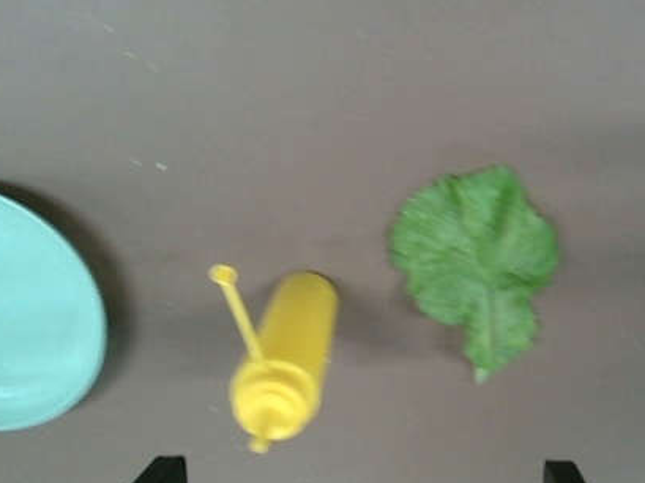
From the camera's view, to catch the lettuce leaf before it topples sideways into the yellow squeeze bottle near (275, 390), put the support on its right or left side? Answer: Left.
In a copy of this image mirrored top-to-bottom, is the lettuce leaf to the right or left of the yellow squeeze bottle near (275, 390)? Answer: Right.
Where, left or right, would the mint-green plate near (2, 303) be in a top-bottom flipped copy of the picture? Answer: Left.
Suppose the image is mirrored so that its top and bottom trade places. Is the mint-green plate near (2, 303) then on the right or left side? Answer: Left.
